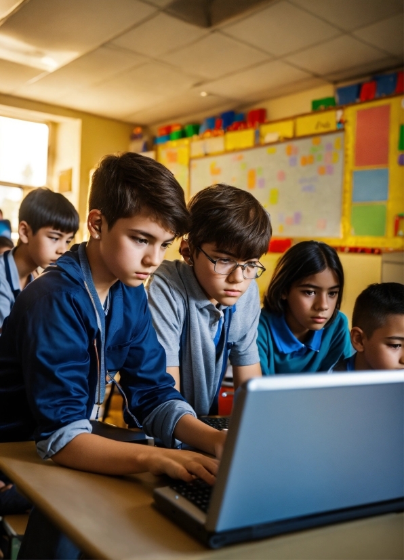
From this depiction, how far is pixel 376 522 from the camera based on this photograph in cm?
69

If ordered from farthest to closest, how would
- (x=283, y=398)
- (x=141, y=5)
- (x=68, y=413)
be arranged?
(x=141, y=5), (x=68, y=413), (x=283, y=398)

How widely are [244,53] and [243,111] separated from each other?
1142 millimetres

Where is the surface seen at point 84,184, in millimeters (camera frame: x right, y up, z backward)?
(-1198, 970, -5379)

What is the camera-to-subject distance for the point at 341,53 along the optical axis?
3436mm

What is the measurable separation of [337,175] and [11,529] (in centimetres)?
328

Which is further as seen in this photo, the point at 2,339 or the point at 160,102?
the point at 160,102

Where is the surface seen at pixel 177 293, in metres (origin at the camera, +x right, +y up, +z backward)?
(-0.06, -0.04, -1.38)

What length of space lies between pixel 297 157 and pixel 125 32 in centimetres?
156

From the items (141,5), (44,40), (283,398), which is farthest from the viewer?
(44,40)

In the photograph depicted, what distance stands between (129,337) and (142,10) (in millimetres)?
2516

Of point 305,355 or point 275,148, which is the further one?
point 275,148

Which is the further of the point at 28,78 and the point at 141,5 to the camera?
the point at 28,78

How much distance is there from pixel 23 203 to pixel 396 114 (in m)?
2.49

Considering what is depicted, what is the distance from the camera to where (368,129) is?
3.62 m

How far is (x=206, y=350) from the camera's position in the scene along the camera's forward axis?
1428mm

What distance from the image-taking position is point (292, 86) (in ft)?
13.5

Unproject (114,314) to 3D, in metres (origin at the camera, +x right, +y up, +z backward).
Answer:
(-0.18, -0.07, -1.07)

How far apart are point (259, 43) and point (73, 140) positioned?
8.61 feet

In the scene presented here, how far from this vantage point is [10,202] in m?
5.36

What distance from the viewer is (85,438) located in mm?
862

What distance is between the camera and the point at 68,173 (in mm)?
5457

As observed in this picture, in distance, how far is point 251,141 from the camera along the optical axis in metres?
4.46
